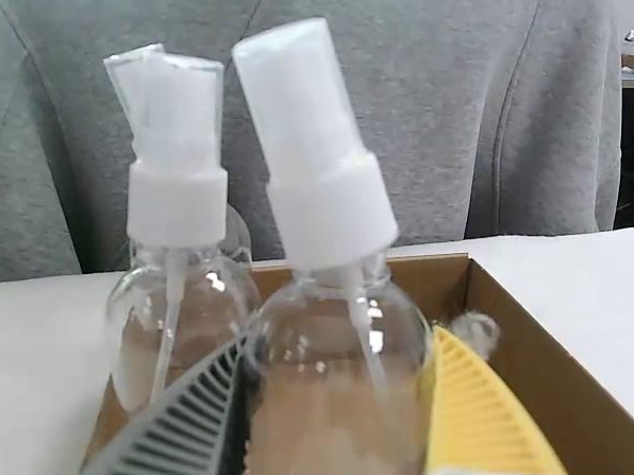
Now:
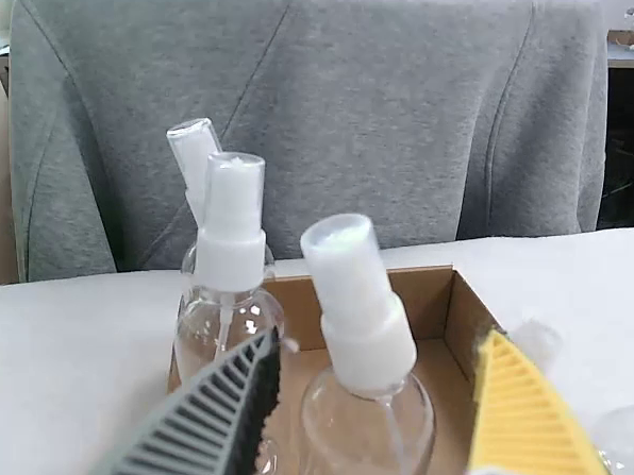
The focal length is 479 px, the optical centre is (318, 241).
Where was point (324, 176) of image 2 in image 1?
hidden
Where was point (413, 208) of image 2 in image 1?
[416, 204]
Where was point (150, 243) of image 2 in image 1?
[120, 245]
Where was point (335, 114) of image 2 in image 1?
hidden
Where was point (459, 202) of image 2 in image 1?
[467, 196]
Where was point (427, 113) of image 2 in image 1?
[429, 95]
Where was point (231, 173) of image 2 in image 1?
[175, 76]
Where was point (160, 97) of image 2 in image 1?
hidden
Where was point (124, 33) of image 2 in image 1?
[90, 3]
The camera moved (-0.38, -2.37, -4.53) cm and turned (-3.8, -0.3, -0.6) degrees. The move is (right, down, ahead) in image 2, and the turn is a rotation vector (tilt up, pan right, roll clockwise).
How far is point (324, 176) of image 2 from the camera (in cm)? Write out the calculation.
In image 1: hidden, so can't triangulate
Depth by eye ≈ 37.0 cm
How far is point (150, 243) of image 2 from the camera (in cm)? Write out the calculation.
In image 1: (120, 245)
Lens distortion: small
Corrected for the turn = (120, 245) rotated by (3.8, 0.3, 0.6) degrees = (123, 211)
Shift in y = 211 - 243 = -32 px
Pixels from centre = 211 - 241 = -30 px
Depth = (focal length · move down - pixels from centre · move ahead) / shift = (479 · (-2.37) - (-30) · (-4.53)) / (-32) = (-1135.23 - 135.9) / (-32) = -1271.13 / (-32) = 39.7 cm
